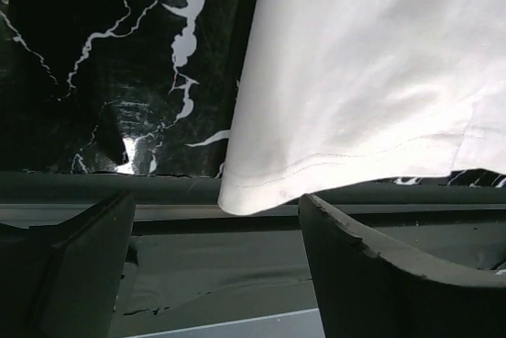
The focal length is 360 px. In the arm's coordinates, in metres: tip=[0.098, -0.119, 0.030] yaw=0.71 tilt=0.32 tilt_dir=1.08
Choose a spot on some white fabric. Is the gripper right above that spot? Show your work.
White fabric: at (377, 76)
Spot straight below the gripper: (201, 162)
Gap right in the image ≈ 0.080 m
Gap up in the image ≈ 0.034 m
Image right, in the arm's axes = (cos(yaw), sin(yaw)) = (cos(0.71), sin(0.71)) = (0.758, 0.652)
Image up, in the arm's axes = (-sin(yaw), cos(yaw)) = (-0.652, 0.758)
Move = gap right * image right + gap up * image up = 0.080 * (0.758, 0.652) + 0.034 * (-0.652, 0.758) = (0.038, 0.078) m
Goal = tip + move = (0.098, -0.119) + (0.038, 0.078) = (0.136, -0.041) m
Length of the move = sqrt(0.038^2 + 0.078^2) = 0.087 m
Lined up (within 0.02 m)? 0.087 >= 0.02, so no
